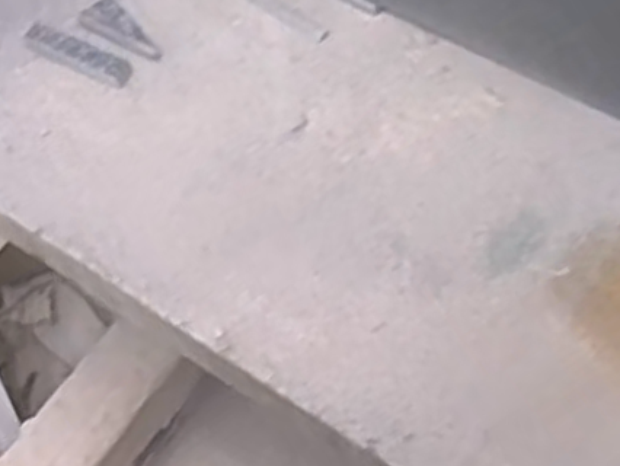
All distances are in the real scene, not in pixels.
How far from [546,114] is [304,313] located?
1.052 ft

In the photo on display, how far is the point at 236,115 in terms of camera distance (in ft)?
3.24

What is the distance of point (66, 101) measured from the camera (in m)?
1.01

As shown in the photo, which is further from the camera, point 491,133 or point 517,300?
point 491,133

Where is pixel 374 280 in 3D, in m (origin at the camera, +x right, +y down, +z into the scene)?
(0.061, 0.045, 0.878)

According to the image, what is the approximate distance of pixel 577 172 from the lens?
90.3 cm

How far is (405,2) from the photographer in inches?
38.90

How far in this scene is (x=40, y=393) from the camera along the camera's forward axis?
1.65 m

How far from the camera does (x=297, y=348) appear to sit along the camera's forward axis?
858 mm

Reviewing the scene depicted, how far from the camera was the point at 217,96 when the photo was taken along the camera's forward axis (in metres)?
1.00

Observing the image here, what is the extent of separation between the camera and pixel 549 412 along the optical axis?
80.6 cm

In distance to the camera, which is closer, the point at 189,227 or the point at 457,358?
the point at 457,358

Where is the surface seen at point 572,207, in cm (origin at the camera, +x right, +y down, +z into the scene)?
(25.4, -2.5, 88.9)

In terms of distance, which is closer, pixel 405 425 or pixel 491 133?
pixel 405 425

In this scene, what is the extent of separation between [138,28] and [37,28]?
0.12 metres

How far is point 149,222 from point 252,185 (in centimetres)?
10.9

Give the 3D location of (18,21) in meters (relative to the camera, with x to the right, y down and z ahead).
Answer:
(-0.332, -0.242, 1.072)

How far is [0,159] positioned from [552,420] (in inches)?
24.24

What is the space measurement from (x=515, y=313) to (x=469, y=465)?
0.471 feet

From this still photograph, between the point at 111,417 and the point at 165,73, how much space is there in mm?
580

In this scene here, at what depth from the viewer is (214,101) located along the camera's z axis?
1.00 metres
